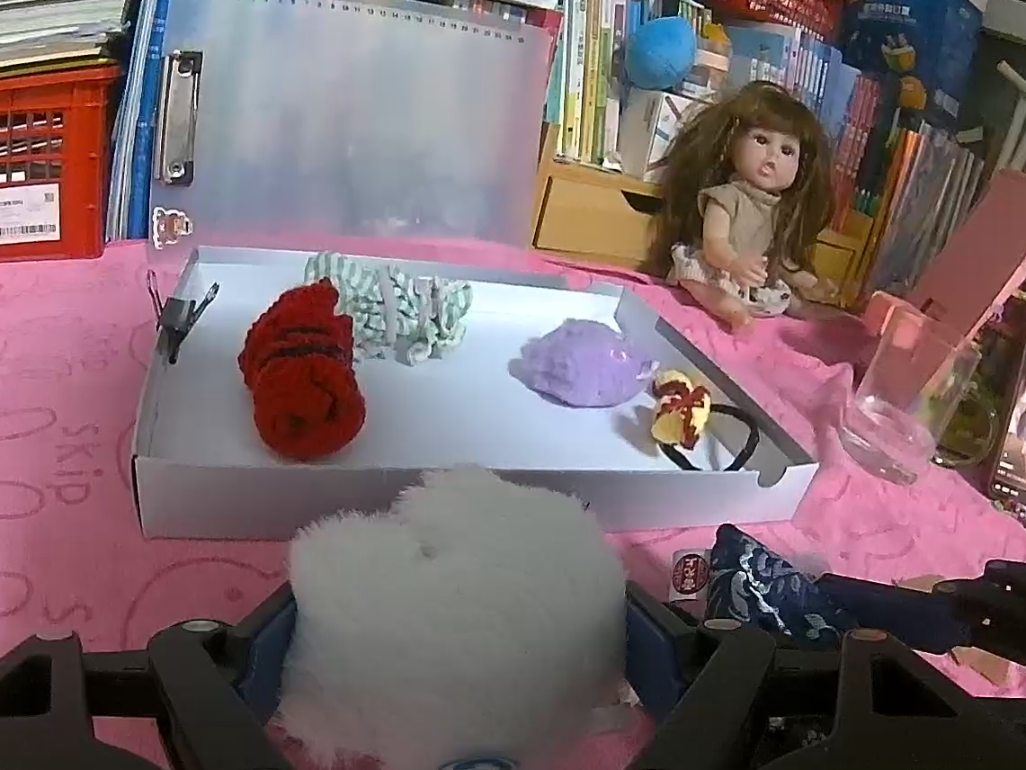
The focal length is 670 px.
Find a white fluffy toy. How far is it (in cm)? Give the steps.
Position in the image: (459, 633)
Edges: (297, 612), (625, 633)
Span in pixels = √((625 - 297)² + (633 - 612)²) = 329 px
Actual span ≈ 6.4 cm
Distance from the camera = focal length · actual span / span in pixels = 670 · 6.4 / 329 = 13.0 cm
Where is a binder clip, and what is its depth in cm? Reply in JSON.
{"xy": [180, 312], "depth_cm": 30.2}
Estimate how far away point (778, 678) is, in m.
0.085
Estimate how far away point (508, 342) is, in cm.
41.7
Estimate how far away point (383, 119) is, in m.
0.493
